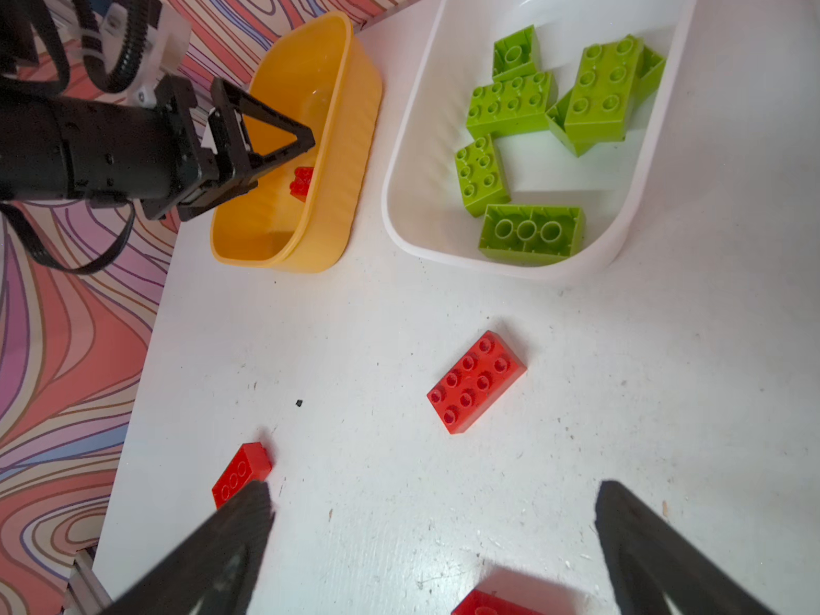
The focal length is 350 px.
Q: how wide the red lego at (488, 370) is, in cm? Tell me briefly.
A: In reality, the red lego at (488, 370) is 3.4 cm wide.
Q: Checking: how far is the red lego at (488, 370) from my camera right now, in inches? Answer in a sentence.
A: The red lego at (488, 370) is at a depth of 9.1 in.
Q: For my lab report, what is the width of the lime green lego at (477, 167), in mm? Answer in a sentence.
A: From the image, the width of the lime green lego at (477, 167) is estimated at 33 mm.
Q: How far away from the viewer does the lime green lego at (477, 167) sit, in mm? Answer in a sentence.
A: The distance between the lens and the lime green lego at (477, 167) is 264 mm.
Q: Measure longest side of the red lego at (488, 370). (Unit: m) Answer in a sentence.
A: The longest side of the red lego at (488, 370) is approximately 0.064 m.
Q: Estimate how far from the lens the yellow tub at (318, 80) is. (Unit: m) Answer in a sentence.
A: Looking through the camera, the yellow tub at (318, 80) is about 0.419 m away.
